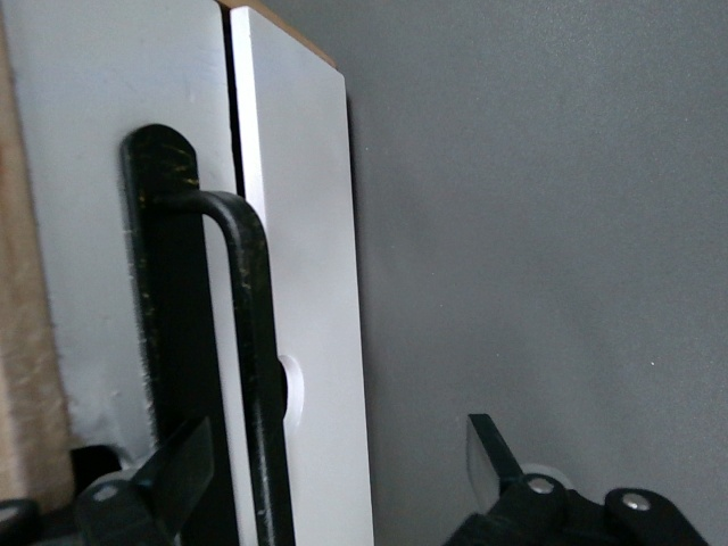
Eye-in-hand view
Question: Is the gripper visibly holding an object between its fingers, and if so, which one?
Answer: No, nothing is visibly held.

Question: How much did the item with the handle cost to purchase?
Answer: The photo cannot tell.

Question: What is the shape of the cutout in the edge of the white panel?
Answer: A semicircle.

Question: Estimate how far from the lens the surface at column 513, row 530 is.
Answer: 8.4 centimeters

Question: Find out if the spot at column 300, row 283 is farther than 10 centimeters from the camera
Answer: Yes

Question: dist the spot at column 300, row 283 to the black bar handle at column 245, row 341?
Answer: 8.0 centimeters

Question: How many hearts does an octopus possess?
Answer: An octopus possesses three hearts.

